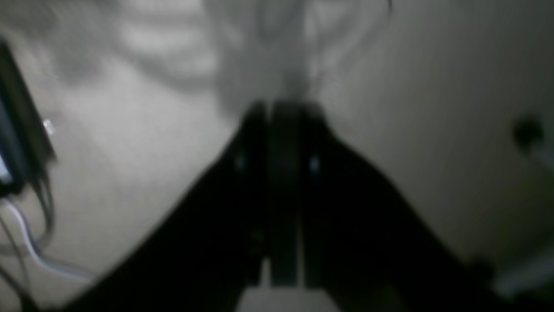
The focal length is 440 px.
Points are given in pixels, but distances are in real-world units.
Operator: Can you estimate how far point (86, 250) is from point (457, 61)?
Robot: 21.7 centimetres
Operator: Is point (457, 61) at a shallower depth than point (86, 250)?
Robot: yes
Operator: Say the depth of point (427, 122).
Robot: 21.8 centimetres
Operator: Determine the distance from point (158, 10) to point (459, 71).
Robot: 14.3 centimetres
